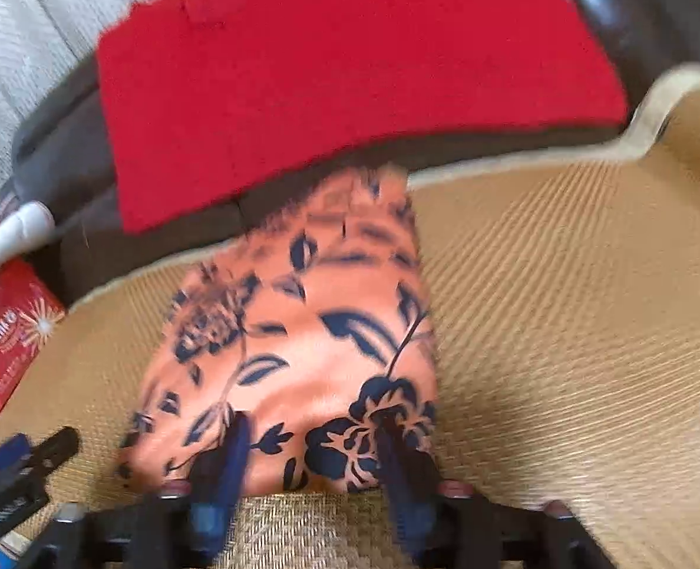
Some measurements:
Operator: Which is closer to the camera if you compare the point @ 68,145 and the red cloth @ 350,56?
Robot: red cloth
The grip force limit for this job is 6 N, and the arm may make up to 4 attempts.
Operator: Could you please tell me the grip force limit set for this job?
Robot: The grip force limit is 6 N.
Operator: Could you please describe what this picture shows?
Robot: A gripper is reaching towards an orange fabric item with a dark floral pattern on a tan woven mat, with a plain red cloth lying on a dark surface behind it.
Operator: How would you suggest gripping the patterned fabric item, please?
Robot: Pinch a fold gently.
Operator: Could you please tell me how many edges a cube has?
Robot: A cube has twelve edges.
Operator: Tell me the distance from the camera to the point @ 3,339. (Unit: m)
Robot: 0.444
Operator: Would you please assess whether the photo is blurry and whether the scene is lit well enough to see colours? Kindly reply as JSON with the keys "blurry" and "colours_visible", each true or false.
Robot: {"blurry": true, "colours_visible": true}
